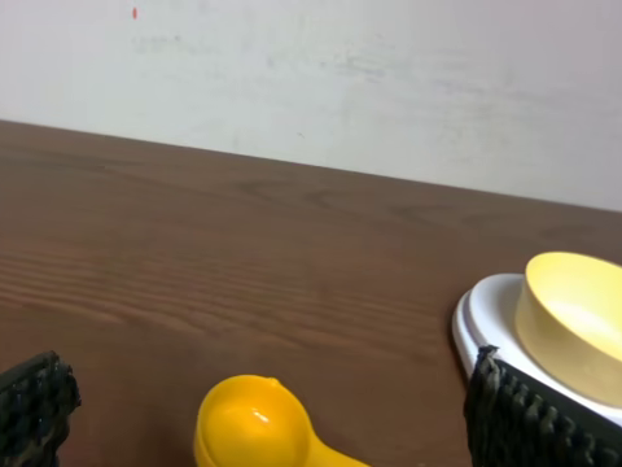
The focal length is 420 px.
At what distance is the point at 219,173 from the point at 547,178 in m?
0.47

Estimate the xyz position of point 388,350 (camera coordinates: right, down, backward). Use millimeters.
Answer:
(59, 92, -335)

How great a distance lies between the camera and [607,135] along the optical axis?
0.61 m

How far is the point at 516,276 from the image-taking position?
0.39m

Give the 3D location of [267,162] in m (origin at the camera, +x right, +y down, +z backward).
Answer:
(-0.063, -0.100, -0.596)

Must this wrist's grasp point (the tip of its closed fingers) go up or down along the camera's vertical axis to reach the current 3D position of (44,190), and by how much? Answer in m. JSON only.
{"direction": "up", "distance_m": 0.081}

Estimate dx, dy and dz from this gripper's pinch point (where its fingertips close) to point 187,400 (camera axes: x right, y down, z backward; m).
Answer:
(-0.070, 0.072, -0.166)

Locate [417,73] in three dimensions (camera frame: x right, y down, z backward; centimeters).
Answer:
(13.6, -20.6, -55.5)

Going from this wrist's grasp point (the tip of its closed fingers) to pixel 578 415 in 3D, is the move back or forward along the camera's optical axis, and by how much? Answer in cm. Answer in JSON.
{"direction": "back", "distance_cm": 2.2}

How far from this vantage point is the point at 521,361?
0.30 metres

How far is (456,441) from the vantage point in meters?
0.28

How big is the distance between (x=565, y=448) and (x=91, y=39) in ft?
2.01

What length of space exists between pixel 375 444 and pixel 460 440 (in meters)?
0.06

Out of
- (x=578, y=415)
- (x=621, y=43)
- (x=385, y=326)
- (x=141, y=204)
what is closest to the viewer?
(x=578, y=415)

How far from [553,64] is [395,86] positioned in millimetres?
198

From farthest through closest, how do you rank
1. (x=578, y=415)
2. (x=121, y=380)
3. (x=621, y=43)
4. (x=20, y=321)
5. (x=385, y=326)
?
1. (x=621, y=43)
2. (x=385, y=326)
3. (x=20, y=321)
4. (x=121, y=380)
5. (x=578, y=415)

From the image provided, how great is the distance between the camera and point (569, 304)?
0.34 m

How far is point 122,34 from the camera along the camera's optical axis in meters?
0.51

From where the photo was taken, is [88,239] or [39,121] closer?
[88,239]

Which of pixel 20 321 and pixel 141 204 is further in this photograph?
pixel 141 204

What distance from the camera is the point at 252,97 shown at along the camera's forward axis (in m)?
0.56

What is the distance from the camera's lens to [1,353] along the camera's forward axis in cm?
25.9

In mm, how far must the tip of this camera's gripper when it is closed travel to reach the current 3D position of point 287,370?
214

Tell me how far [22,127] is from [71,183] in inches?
7.25

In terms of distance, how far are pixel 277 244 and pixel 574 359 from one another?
0.26 meters

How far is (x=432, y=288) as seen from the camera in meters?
0.42
